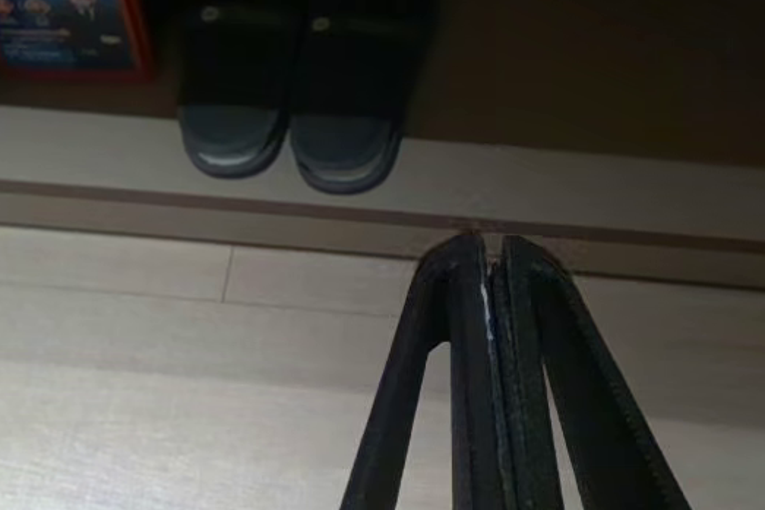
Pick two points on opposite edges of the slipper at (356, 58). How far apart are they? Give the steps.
Real size: about 9.9 cm
Edge pixels: (301, 46), (418, 72)
Size in pixels = sqrt((418 - 301)^2 + (72 - 46)^2) = 120 px
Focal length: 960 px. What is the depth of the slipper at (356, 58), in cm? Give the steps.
Depth = focal length * real size / size in pixels = 960 * 9.9 / 120 = 79.2 cm
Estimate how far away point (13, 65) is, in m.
0.79
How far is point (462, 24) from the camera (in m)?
0.84
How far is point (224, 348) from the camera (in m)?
0.78
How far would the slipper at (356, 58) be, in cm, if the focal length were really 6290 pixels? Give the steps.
Depth = focal length * real size / size in pixels = 6290 * 9.9 / 120 = 518.9 cm
